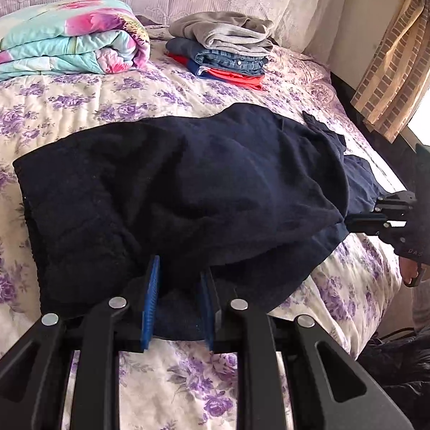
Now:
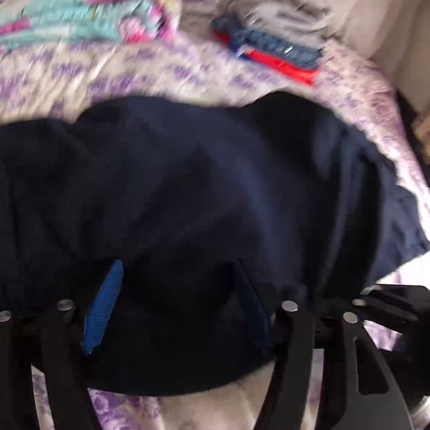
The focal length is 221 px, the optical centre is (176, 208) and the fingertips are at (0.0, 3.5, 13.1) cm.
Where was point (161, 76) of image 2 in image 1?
[158, 102]
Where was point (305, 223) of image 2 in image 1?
[293, 201]
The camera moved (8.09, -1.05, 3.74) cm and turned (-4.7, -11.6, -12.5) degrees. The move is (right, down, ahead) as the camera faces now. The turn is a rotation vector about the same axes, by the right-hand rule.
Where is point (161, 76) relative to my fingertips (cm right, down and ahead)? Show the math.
Match in image 1: (158, 102)
Lens distortion: noticeable, but triangulation still works here
Corrected for the turn = (158, 102) rotated by (4.7, 11.6, 12.5) degrees = (230, 81)
Shift in x = 230 - 161 = 69 px
Pixels from centre = 230 - 176 = 54 px
Depth = (focal length * move right - pixels from centre * move ahead) / shift = (221 * 8.09 - 54 * 3.74) / 69 = (1787.89 - 201.96) / 69 = 1585.93 / 69 = 23.0 cm
Right of the camera: about -1.8 cm
Down from the camera: about -15.9 cm
Offset = (right, down, depth) - fingertips = (-1.8, -15.9, 23.0) - (0.0, 3.5, 13.1) = (-1.8, -19.4, 9.9) cm
Between the fingers? no
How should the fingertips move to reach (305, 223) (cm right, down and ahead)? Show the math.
Match in image 1: (293, 201)
Lens distortion: too large to triangulate
Depth by eye: about 17.3 cm
Right of the camera: about 11.5 cm
Down from the camera: about 1.4 cm
Offset = (right, down, depth) - fingertips = (11.5, 1.4, 17.3) - (0.0, 3.5, 13.1) = (11.5, -2.1, 4.2) cm
Between the fingers? no
